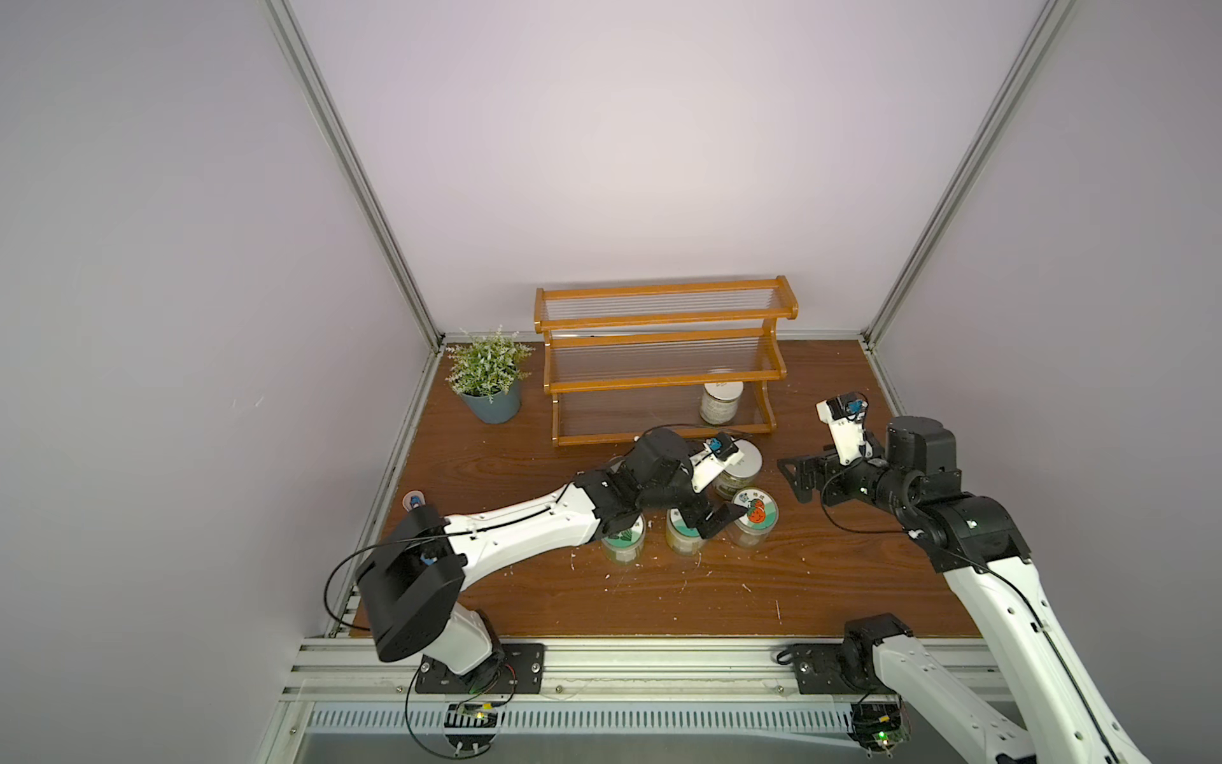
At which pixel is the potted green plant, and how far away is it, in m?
(487, 373), 0.965 m
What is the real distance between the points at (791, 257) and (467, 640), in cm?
98.6
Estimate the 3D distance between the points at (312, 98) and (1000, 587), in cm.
118.1
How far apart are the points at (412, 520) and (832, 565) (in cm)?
75.2
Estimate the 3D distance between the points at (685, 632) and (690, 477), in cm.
30.5
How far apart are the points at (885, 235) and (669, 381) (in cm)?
59.7
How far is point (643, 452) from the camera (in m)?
0.602
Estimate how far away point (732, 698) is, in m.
0.724
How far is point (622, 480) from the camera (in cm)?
63.1
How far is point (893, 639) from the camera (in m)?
0.638
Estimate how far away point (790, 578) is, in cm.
84.4
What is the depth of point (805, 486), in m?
0.627
